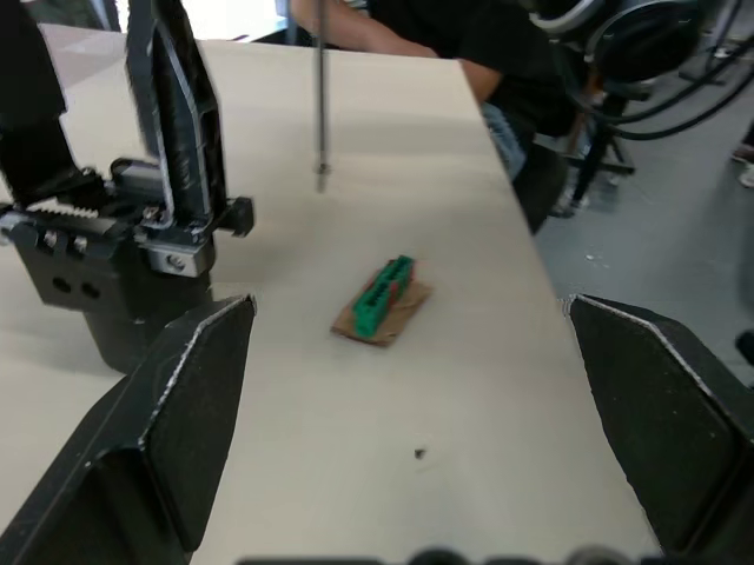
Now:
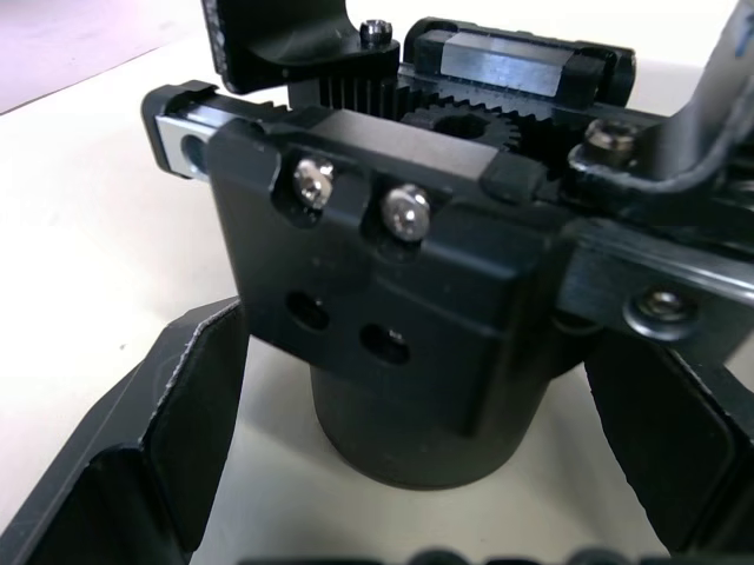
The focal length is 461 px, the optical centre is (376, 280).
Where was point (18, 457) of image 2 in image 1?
out of view
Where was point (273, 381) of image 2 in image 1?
[78, 347]
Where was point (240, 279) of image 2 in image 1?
[38, 280]
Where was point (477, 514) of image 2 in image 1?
hidden
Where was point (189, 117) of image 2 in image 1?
[3, 218]
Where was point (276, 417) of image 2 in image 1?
[80, 363]
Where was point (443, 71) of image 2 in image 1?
[126, 183]
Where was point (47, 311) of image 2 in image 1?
out of view
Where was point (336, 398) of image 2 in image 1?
[103, 336]
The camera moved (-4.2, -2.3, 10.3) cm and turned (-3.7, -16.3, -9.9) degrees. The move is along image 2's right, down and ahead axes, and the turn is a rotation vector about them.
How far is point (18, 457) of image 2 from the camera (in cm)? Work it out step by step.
Same point in image 1: out of view, so can't triangulate
Depth ≈ 8.5 cm
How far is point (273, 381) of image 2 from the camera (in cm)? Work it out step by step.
Same point in image 1: (78, 347)
Lens distortion: small
Corrected for the turn = (78, 347) rotated by (3.7, 16.3, 9.9) degrees = (236, 275)
Disparity in y = 275 - 381 = -106 px
Pixels from centre = 275 - 280 = -5 px
Depth = (focal length · move down - pixels from centre · move ahead) / disparity = (461 · (-2.3) - (-5) · 10.3) / (-106) = (-1060.3 - (-51.5)) / (-106) = -1008.8 / (-106) = 9.5 cm
